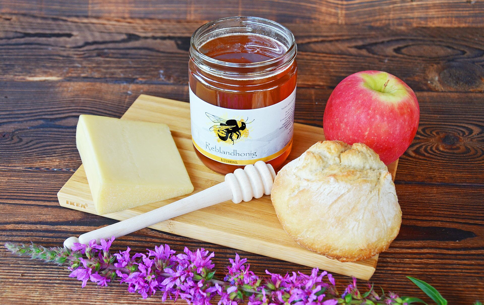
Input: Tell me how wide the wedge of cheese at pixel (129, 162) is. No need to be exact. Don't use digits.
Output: Eight centimetres.
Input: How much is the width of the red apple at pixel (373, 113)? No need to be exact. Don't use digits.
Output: Seven centimetres.
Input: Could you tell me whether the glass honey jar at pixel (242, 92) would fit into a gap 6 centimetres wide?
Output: No.
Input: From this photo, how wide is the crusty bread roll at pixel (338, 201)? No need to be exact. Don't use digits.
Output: Nine centimetres.
